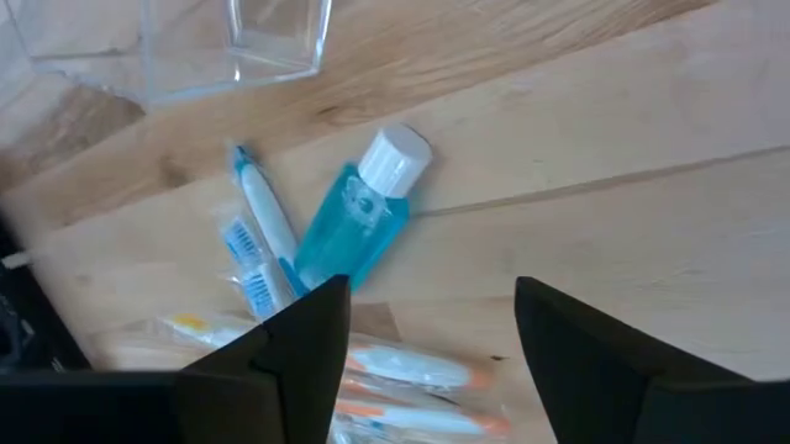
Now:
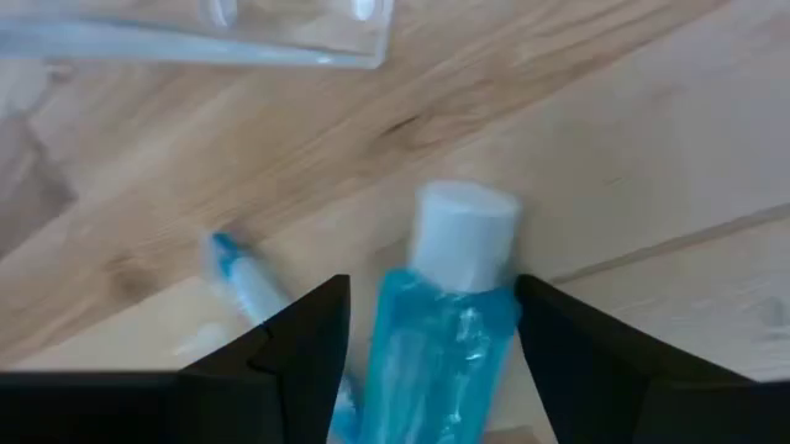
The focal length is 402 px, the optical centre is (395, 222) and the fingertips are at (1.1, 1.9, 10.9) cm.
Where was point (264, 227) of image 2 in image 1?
[264, 149]
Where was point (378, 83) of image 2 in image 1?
[315, 83]
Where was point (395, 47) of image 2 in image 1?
[325, 64]
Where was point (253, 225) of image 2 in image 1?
[258, 146]
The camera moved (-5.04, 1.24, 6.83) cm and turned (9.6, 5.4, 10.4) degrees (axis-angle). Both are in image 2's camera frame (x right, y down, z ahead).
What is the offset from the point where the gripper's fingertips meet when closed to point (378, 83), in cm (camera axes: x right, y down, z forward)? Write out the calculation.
Same point in image 1: (315, 83)
Lens distortion: small
Without the rotation = (315, 83) rotated by (-9.6, -5.4, -10.4) degrees = (261, 172)
Disparity in x = 261 − 378 = -117 px
Pixels from centre = 261 − 395 = -134 px
Depth = (focal length × move right − pixels from centre × move ahead) / disparity = (402 × (-5.04) − (-134) × 6.83) / (-117) = (-2026.08 − (-915.22)) / (-117) = -1110.86 / (-117) = 9.5 cm
Right of the camera = (x − centre x) × depth / focal length = (378 − 395) × 9.5 / 402 = -0.4 cm
Down from the camera = (y − centre y) × depth / focal length = (83 − 222) × 9.5 / 402 = -3.3 cm
From the fingertips = (right, down, depth) − fingertips = (-0.4, -3.3, 9.5) − (1.1, 1.9, 10.9) = (-1.5, -5.2, -1.4) cm
Would closing now pinch that exact spot? no
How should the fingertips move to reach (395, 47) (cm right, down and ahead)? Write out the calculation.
Same point in image 1: (325, 64)
Lens distortion: small
Without the rotation = (325, 64) rotated by (-9.6, -5.4, -10.4) degrees = (269, 152)
Disparity in x = 269 − 395 = -126 px
Pixels from centre = 269 − 395 = -126 px
Depth = (focal length × move right − pixels from centre × move ahead) / disparity = (402 × (-5.04) − (-126) × 6.83) / (-126) = (-2026.08 − (-860.58)) / (-126) = -1165.5 / (-126) = 9.2 cm
Right of the camera = (x − centre x) × depth / focal length = (395 − 395) × 9.2 / 402 = 0.0 cm
Down from the camera = (y − centre y) × depth / focal length = (47 − 222) × 9.2 / 402 = -4.0 cm
From the fingertips = (right, down, depth) − fingertips = (0.0, -4.0, 9.2) − (1.1, 1.9, 10.9) = (-1.1, -5.9, -1.7) cm
Would closing now pinch that exact spot? no
